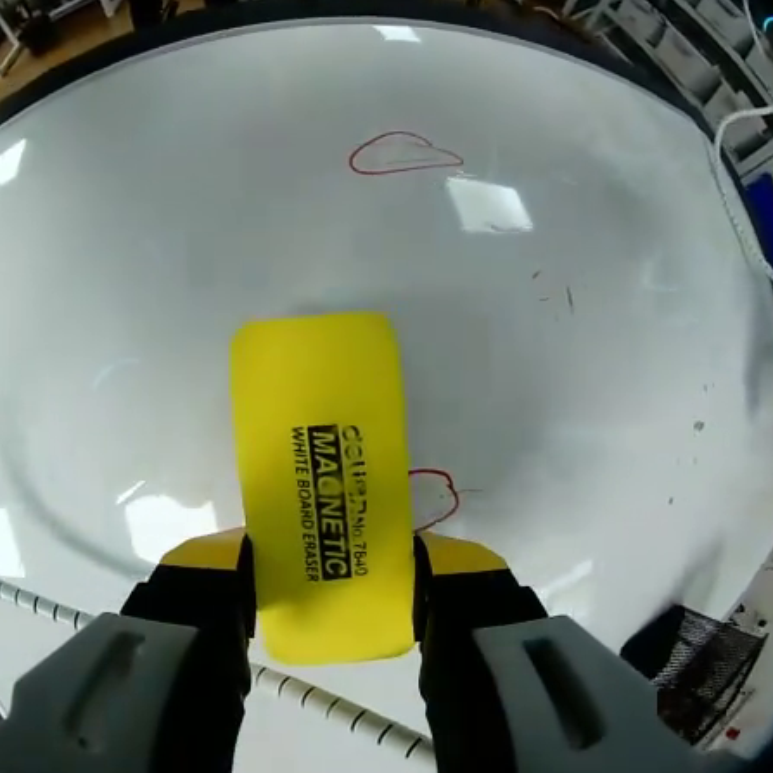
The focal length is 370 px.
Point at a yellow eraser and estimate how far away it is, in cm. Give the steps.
Pixel: (319, 405)
Opposite edges: (243, 494), (407, 483)
Span in the image = sqrt((407 - 243)^2 + (494 - 483)^2) = 164 px
Real span: about 4.5 cm
Distance = focal length * real span / span in the image = 370 * 4.5 / 164 = 10.2 cm
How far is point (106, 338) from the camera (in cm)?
13.6
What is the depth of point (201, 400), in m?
0.136
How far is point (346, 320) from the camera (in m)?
0.103
